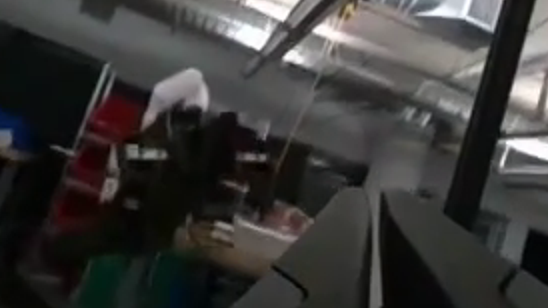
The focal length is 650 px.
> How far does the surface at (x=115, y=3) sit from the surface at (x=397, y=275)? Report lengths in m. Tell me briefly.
Just about 5.33 m.
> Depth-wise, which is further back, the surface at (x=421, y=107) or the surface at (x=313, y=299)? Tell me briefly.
The surface at (x=421, y=107) is the farther one.
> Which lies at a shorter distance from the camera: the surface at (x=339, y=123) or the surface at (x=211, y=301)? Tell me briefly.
The surface at (x=211, y=301), by the look of it.
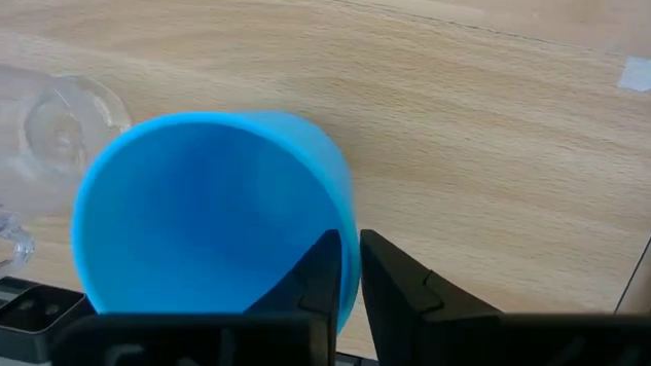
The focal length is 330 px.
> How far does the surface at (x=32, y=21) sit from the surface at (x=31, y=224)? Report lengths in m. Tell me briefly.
Just about 0.12 m.
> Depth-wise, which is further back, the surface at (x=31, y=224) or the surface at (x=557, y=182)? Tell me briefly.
The surface at (x=31, y=224) is the farther one.
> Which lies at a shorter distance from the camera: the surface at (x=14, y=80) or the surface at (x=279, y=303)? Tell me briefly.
The surface at (x=279, y=303), by the look of it.
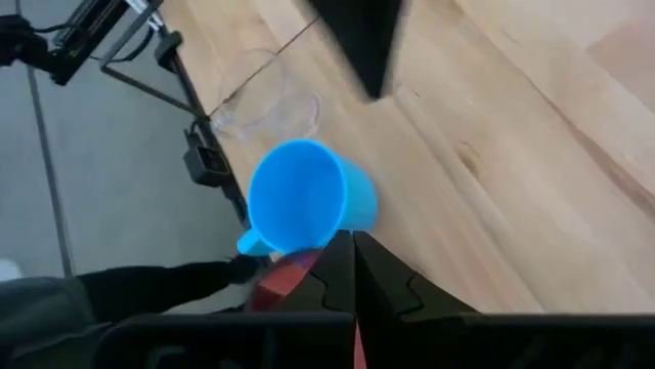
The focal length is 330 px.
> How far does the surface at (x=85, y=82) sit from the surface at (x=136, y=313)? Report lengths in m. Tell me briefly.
Just about 2.26 m.
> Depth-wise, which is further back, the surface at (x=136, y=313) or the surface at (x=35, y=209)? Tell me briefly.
The surface at (x=35, y=209) is the farther one.
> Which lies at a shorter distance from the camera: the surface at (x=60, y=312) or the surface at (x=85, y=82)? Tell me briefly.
The surface at (x=60, y=312), by the look of it.
